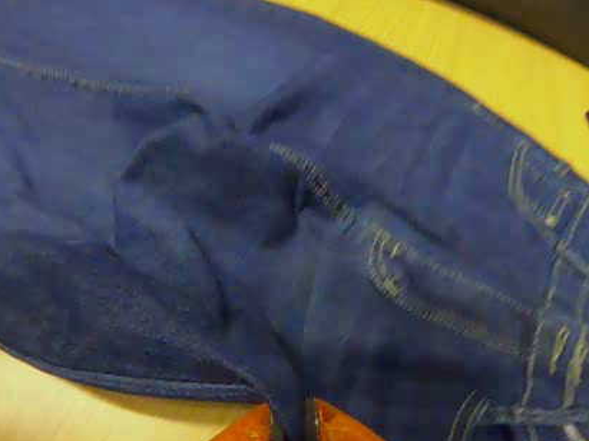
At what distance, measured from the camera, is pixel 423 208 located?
0.28 meters

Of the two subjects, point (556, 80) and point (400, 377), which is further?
point (556, 80)

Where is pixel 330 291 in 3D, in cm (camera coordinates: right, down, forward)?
(1.8, 4.1, 23.2)

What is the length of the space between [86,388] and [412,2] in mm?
562

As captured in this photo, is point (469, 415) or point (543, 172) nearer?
point (469, 415)

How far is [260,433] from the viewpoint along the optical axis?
0.430 ft

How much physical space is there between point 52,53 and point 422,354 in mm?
349

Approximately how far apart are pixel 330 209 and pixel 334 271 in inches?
1.70

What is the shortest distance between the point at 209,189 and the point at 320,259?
0.07m

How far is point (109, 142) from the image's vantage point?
261mm

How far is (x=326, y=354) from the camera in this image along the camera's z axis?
21.1cm

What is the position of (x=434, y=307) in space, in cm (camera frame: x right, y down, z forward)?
(7.6, 5.3, 23.8)

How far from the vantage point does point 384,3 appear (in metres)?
0.49

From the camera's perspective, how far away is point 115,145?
0.26 metres

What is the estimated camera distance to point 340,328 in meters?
0.22

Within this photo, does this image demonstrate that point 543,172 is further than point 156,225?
Yes

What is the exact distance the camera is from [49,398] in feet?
0.58
